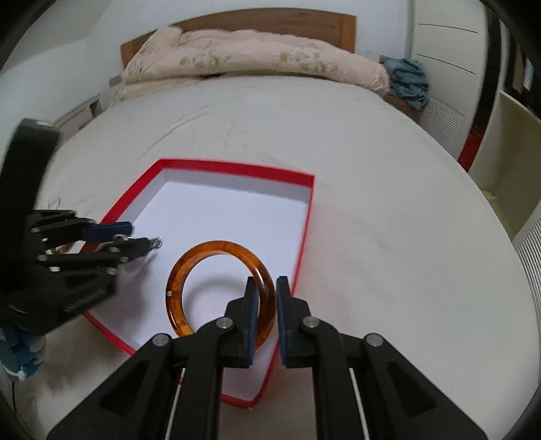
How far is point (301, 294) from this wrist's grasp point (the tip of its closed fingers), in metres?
0.042

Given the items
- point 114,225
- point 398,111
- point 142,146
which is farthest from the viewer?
point 398,111

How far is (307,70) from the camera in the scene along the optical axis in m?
0.804

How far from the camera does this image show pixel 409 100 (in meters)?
0.921

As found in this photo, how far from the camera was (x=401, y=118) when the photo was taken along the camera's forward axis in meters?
0.498

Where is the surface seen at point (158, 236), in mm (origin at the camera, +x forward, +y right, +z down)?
(196, -115, 9)

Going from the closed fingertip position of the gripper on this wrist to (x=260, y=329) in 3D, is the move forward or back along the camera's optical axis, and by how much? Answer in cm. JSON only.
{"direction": "back", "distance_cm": 1.9}

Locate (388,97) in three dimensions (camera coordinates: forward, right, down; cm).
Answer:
(95.7, 76.2, -82.7)

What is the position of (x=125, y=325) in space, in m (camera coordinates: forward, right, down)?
(0.135, -0.125, 0.085)

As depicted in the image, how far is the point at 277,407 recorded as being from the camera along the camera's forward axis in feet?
0.330

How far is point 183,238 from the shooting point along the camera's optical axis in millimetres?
195

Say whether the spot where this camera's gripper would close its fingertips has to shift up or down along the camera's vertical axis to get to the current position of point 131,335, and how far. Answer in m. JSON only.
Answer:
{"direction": "down", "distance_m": 0.054}

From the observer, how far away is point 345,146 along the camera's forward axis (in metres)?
0.326

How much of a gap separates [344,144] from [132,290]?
14.95 inches

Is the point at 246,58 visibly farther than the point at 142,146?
Yes

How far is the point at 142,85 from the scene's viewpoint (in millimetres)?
891

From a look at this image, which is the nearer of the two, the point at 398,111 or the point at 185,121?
the point at 185,121

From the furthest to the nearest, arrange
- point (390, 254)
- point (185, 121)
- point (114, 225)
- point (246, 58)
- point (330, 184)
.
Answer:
point (246, 58) → point (185, 121) → point (330, 184) → point (390, 254) → point (114, 225)

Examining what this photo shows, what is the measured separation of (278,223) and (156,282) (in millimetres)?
129

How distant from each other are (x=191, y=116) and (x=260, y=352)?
0.534 m

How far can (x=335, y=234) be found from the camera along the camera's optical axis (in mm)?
200

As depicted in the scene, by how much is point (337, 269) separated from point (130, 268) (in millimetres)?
199

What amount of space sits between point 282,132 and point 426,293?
34.2cm

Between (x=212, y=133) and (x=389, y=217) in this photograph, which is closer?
(x=389, y=217)

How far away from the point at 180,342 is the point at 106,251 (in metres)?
0.098

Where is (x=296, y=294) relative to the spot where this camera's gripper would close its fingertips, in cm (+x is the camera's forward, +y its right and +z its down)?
(2.9, 2.1, 1.6)

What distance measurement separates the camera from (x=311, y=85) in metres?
0.702
